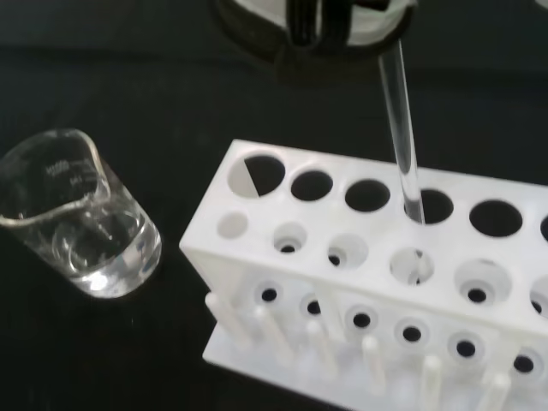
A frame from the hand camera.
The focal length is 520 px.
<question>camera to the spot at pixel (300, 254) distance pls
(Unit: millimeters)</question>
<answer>240 mm or so.</answer>
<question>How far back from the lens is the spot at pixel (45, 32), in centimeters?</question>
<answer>Its depth is about 56.2 cm.</answer>
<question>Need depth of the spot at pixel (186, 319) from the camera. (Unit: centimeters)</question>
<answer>Estimated at 33.4 cm.</answer>
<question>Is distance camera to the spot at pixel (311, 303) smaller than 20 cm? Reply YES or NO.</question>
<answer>NO</answer>
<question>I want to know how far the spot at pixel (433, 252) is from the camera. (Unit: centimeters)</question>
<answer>About 22.7 cm from the camera.</answer>
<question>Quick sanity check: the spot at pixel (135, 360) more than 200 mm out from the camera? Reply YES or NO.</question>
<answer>YES</answer>
